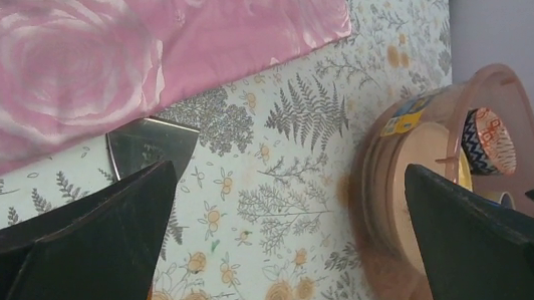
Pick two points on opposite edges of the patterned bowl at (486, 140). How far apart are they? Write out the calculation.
True span: about 10.7 cm
Edge pixels: (475, 110), (498, 174)
Apparent span = sqrt((498 - 475)^2 + (174 - 110)^2) = 68 px
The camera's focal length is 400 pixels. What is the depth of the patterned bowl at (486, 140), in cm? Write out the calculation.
Depth = focal length * true span / apparent span = 400 * 10.7 / 68 = 62.9 cm
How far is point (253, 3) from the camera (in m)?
0.434
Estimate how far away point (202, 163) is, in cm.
37.7
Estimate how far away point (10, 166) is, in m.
0.258
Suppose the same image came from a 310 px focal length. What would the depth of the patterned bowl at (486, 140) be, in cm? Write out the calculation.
Depth = focal length * true span / apparent span = 310 * 10.7 / 68 = 48.8 cm
